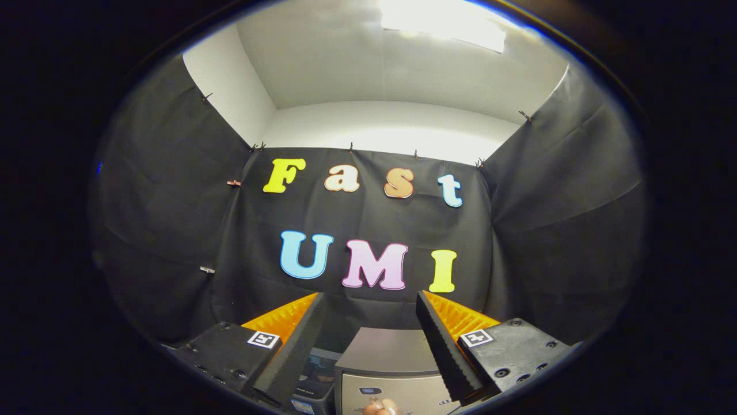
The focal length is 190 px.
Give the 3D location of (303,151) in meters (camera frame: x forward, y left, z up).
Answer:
(1.351, 0.555, 0.588)

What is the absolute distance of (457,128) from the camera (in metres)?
1.82

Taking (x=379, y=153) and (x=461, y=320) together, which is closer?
(x=461, y=320)

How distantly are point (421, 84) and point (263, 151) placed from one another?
1.99 metres

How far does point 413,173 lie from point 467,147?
36.53 inches

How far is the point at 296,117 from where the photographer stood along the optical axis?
6.620 feet

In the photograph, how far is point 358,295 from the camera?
94.5 centimetres

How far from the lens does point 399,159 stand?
4.409 ft

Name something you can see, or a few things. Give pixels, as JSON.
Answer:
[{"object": "washing machine", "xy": [388, 369]}]

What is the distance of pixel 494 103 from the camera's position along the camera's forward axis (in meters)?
1.71

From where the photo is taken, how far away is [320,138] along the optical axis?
1772mm

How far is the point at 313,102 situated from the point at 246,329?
114.54 inches

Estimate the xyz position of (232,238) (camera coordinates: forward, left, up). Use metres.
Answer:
(1.006, 0.942, -0.175)

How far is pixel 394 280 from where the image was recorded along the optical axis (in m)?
0.99

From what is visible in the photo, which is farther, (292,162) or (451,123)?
(451,123)

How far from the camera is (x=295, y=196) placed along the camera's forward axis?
3.857ft

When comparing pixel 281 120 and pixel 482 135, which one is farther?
pixel 281 120

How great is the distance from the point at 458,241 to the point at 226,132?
1881 mm
